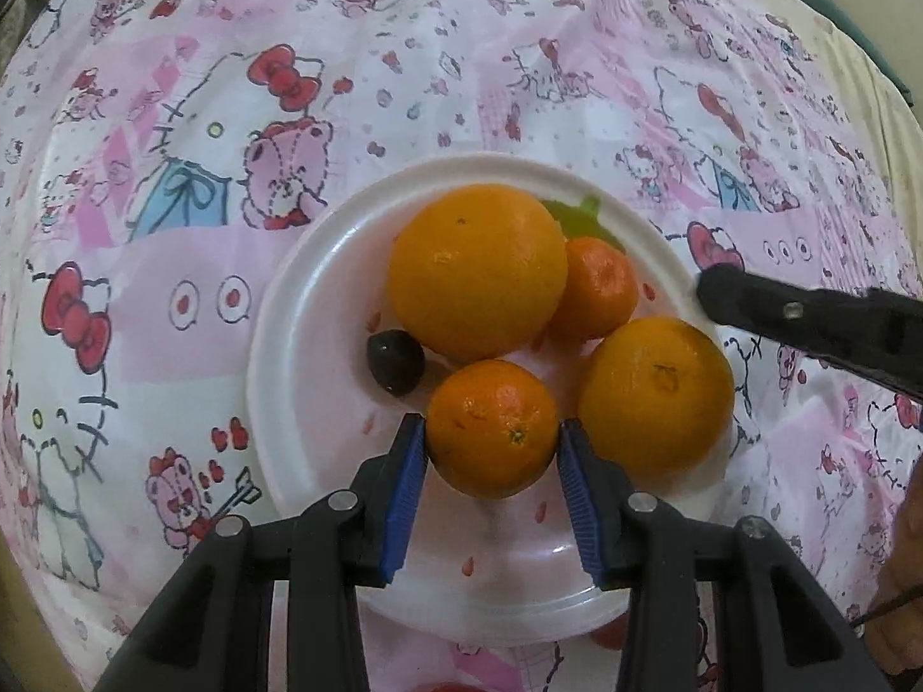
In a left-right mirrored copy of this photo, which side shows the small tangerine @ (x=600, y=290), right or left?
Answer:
Left
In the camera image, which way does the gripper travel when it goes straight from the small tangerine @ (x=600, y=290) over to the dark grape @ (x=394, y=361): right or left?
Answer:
Left
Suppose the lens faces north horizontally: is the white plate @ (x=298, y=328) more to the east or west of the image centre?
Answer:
West
